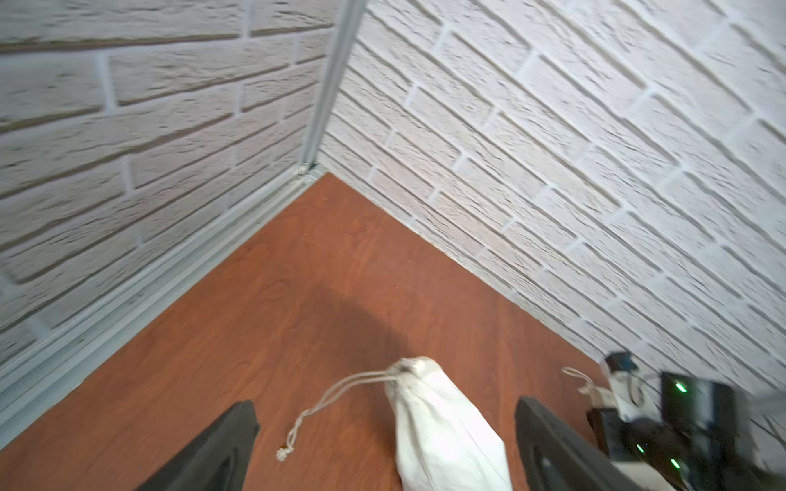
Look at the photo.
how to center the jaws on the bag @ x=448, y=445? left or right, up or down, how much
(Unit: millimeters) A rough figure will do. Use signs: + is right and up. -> [+59, -188]
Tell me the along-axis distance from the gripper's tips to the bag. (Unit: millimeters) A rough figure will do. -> 96
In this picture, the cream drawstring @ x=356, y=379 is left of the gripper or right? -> left
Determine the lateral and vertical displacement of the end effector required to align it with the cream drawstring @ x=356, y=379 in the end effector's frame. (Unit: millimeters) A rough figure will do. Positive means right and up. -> [-44, -241]
